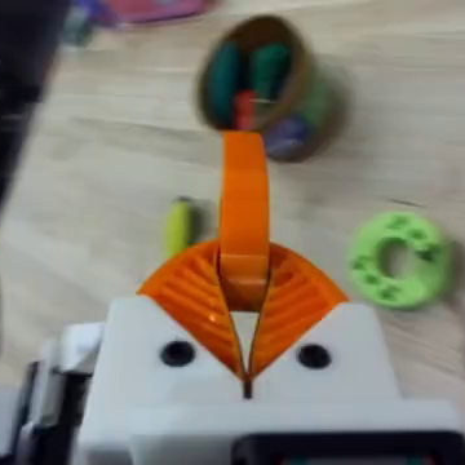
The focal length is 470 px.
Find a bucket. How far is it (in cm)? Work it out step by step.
Pixel: (293, 124)
Endpoints: (210, 54), (334, 118)
Size in pixels = √((334 - 210)² + (118 - 54)²) = 140 px
Real size ≈ 15.6 cm
Depth = focal length · real size / size in pixels = 470 · 15.6 / 140 = 52.4 cm
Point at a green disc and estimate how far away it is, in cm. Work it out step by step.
Pixel: (397, 227)
Endpoints: (348, 260), (451, 260)
Size in pixels = 451 - 348 = 103 px
Real size ≈ 8.9 cm
Depth = focal length · real size / size in pixels = 470 · 8.9 / 103 = 40.6 cm
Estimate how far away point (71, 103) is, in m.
0.898
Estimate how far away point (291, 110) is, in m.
0.464
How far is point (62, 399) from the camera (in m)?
0.404
